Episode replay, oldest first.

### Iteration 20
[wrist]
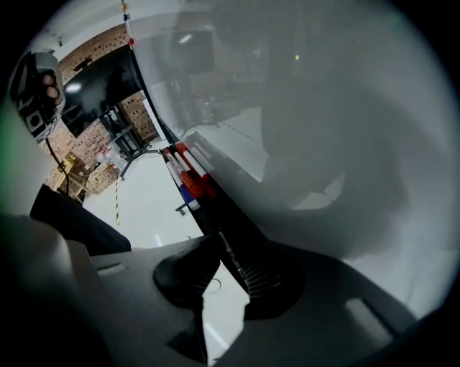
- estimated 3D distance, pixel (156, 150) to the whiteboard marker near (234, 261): 215 centimeters.
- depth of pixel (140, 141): 172 centimeters.
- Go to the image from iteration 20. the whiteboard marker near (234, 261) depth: 10 centimeters.
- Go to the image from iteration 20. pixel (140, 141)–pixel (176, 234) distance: 203 centimeters.

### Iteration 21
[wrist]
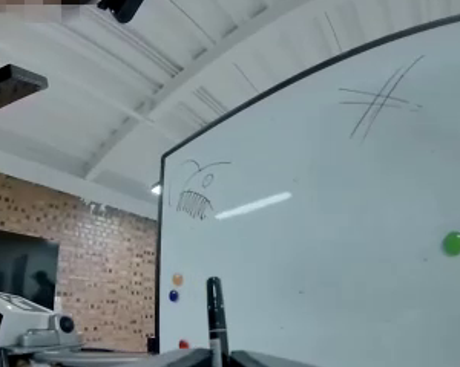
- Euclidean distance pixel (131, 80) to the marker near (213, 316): 194 centimeters.
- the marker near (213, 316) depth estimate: 10 centimeters.
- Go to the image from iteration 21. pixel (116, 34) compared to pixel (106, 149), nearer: Pixel (116, 34).
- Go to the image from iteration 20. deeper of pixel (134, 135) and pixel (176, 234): Pixel (134, 135).
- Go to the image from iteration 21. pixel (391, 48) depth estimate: 42 centimeters.
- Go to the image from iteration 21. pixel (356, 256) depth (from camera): 32 centimeters.
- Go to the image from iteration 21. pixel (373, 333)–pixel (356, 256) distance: 12 centimeters.
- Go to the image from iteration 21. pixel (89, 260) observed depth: 198 centimeters.
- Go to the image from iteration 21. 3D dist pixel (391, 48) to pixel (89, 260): 254 centimeters.
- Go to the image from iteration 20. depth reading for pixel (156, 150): 165 centimeters.
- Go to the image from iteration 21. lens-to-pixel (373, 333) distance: 26 centimeters.
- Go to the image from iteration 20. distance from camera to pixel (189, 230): 90 centimeters.
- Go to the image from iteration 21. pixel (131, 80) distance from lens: 168 centimeters.
